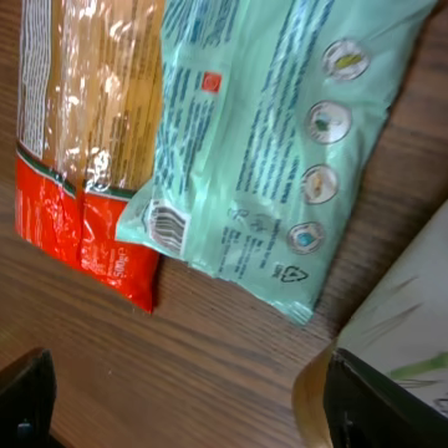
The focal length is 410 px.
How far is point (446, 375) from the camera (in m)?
0.097
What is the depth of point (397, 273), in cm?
11.3
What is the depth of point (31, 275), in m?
0.277
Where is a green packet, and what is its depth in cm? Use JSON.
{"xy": [284, 69], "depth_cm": 11.2}
